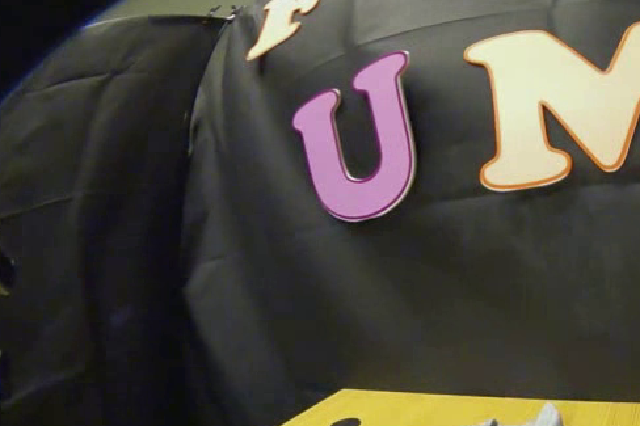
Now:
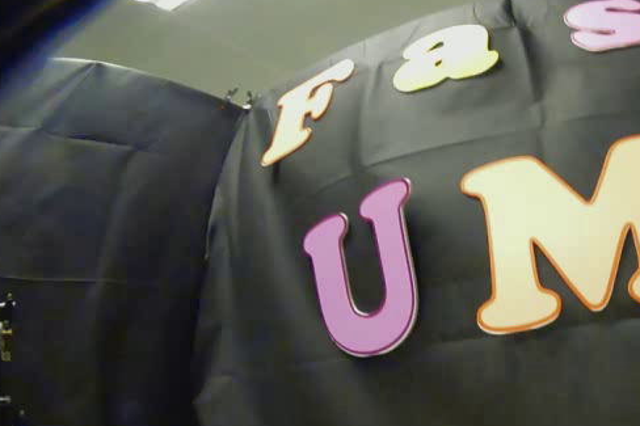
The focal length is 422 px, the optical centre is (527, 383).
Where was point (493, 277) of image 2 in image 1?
[498, 136]
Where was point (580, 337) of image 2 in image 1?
[591, 197]
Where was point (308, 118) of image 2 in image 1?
[297, 14]
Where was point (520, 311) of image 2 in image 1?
[526, 169]
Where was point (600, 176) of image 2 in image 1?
[616, 50]
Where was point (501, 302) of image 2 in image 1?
[507, 160]
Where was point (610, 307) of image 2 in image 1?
[624, 169]
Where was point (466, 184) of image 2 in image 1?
[469, 53]
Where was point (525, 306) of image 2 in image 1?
[532, 164]
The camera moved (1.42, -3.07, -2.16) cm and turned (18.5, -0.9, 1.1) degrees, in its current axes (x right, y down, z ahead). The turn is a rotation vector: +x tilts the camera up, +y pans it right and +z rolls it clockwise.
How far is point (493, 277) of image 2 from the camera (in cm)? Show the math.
In image 1: (498, 136)
Lens distortion: too large to triangulate
Estimated depth: about 60.4 cm
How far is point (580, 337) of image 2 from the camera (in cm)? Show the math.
In image 1: (591, 197)
Lens distortion: too large to triangulate
Estimated depth: about 57.2 cm
